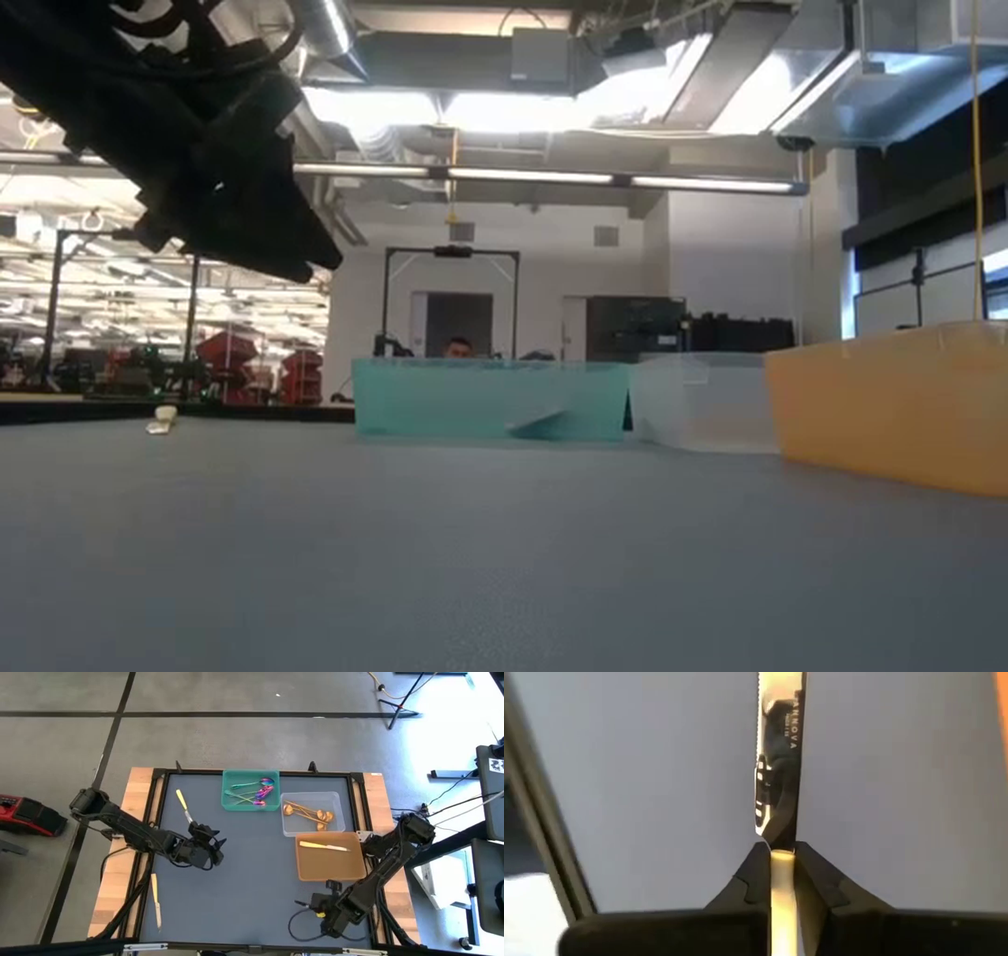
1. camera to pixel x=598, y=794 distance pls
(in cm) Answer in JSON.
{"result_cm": 16.4}
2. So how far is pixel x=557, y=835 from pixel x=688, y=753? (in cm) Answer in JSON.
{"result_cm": 10.5}
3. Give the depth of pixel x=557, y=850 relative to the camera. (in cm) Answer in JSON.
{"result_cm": 17.6}
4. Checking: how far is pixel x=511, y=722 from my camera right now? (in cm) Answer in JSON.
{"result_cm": 16.1}
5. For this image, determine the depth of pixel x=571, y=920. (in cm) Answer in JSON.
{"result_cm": 18.7}
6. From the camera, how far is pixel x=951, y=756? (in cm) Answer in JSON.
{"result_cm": 13.0}
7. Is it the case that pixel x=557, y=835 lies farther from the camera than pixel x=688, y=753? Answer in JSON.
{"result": true}
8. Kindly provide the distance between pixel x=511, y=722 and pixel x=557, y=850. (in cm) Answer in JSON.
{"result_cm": 8.2}
